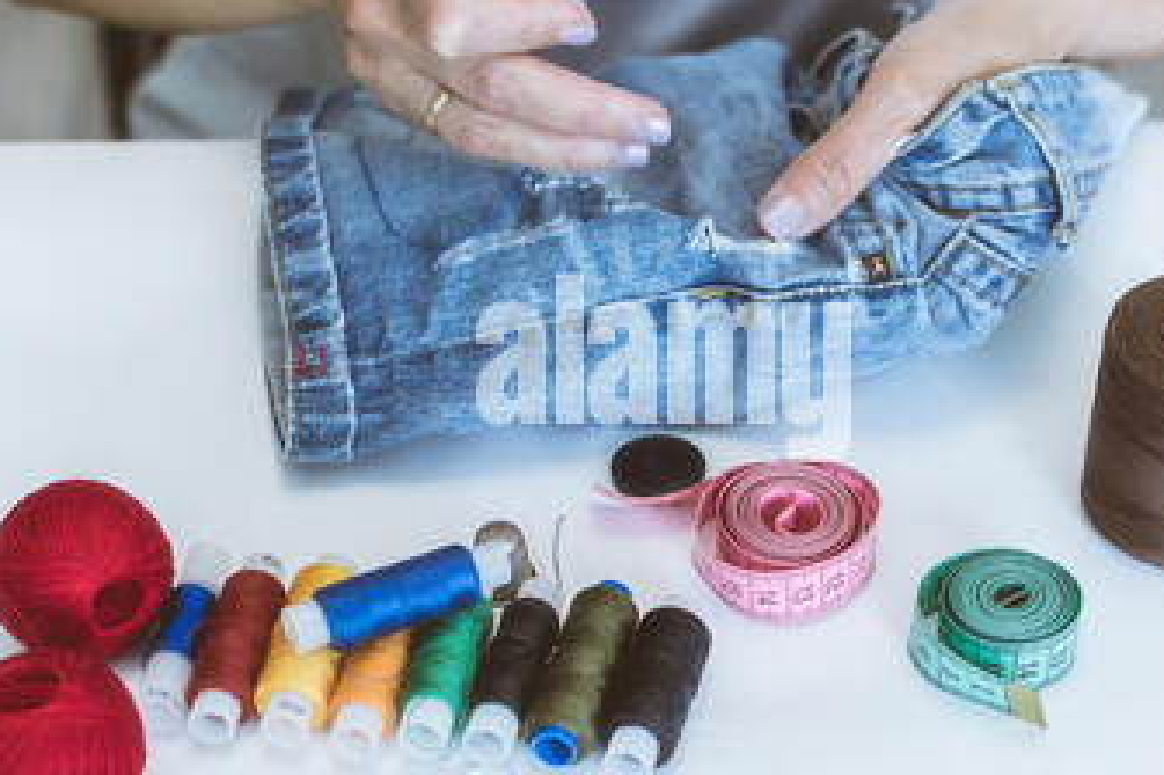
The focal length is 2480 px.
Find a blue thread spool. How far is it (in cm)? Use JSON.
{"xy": [397, 596], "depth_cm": 80.1}
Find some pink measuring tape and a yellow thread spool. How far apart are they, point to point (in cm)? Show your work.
Pink measuring tape: at (783, 536), depth ≈ 83.8 cm
Yellow thread spool: at (300, 672), depth ≈ 80.1 cm
Gap across the image ≈ 16.3 cm
Depth gap = 83.8 − 80.1 = 3.7 cm
Total distance = √(gap across the image² + depth gap²) = √(16.3² + 3.7²) = 16.7 cm
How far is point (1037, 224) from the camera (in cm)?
91.0
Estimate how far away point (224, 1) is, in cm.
103.1
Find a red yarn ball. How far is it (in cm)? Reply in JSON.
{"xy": [43, 748], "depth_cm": 74.8}
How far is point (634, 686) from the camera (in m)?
0.79
